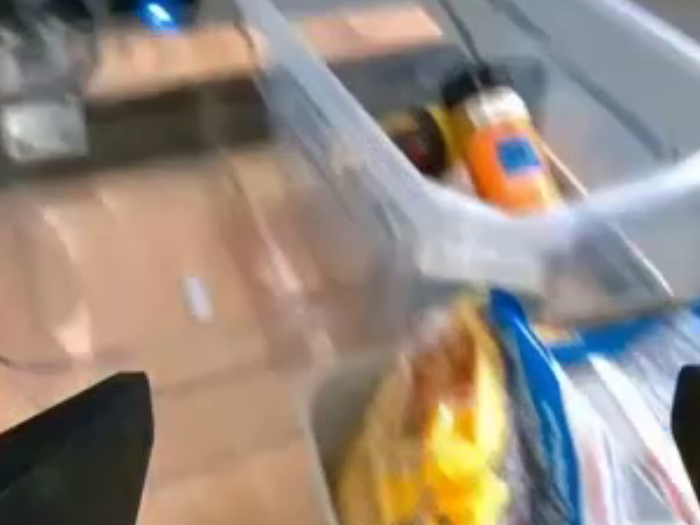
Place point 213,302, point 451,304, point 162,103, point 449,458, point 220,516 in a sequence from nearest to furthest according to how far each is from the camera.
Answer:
point 449,458 < point 451,304 < point 220,516 < point 213,302 < point 162,103

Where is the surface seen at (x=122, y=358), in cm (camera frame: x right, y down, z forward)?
(-12.2, 5.1, 40.7)

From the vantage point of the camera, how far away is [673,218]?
320 mm

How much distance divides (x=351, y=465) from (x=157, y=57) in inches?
16.72

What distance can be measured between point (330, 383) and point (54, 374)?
0.173m

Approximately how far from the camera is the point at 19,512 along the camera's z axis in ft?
0.233

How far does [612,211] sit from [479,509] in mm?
135

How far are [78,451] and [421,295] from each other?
23.1 cm

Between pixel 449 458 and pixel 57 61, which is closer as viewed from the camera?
pixel 449 458

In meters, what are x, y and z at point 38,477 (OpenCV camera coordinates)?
(-0.031, 0.021, 0.074)

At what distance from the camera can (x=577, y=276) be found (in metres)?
0.316

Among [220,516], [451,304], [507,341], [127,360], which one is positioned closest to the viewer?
[507,341]

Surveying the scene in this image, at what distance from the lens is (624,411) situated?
0.251m

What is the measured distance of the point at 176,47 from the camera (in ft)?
2.042

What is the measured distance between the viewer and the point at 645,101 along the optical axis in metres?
0.397

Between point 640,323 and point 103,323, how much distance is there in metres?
0.282

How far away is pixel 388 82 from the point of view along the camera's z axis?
60.8cm

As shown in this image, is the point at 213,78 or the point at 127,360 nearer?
the point at 127,360

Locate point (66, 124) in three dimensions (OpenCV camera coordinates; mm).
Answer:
(-191, -93, 516)

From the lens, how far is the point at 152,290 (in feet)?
1.458

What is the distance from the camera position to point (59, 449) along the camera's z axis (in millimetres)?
79

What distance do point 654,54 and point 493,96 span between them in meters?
0.114

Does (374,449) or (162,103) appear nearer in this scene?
(374,449)
